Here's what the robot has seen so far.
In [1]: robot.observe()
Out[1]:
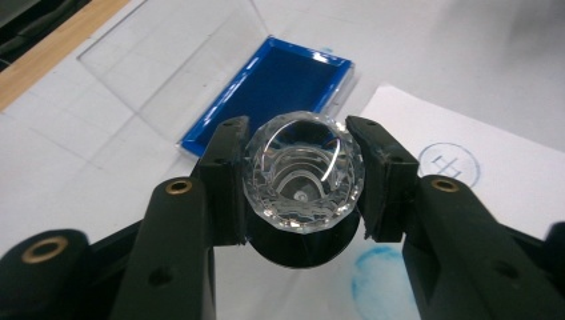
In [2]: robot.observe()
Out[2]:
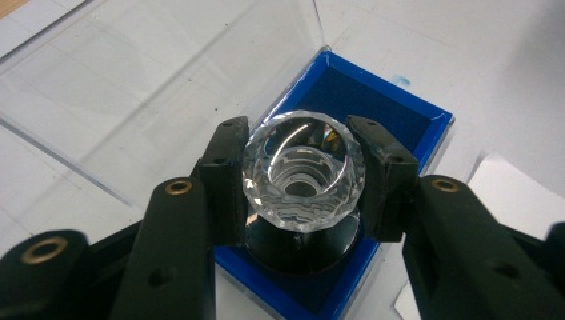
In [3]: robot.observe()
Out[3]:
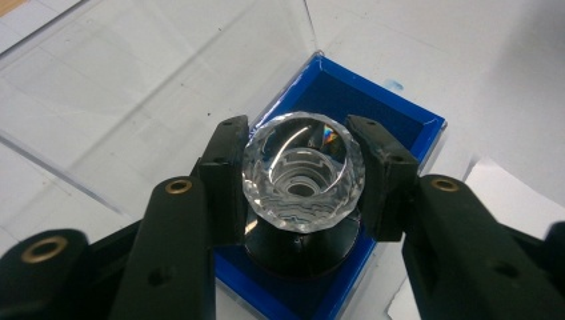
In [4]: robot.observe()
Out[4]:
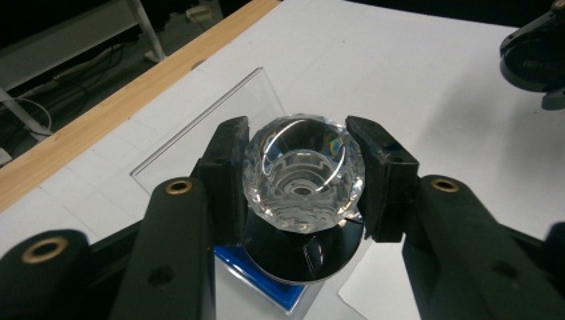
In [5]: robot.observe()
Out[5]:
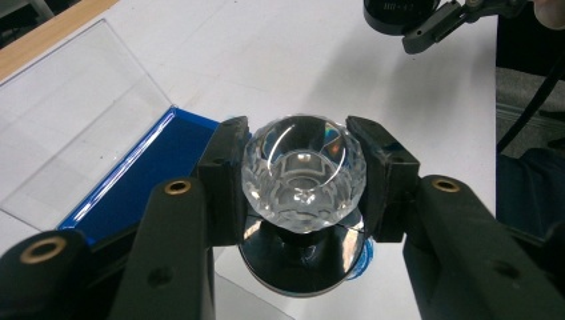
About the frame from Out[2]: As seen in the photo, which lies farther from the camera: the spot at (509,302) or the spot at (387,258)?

spot at (387,258)

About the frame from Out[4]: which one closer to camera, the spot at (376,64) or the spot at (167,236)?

spot at (167,236)

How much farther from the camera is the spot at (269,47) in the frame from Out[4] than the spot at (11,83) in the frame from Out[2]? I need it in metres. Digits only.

0.253

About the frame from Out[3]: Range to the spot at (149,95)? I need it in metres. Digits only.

0.183

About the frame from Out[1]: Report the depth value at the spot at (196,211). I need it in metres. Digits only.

0.068

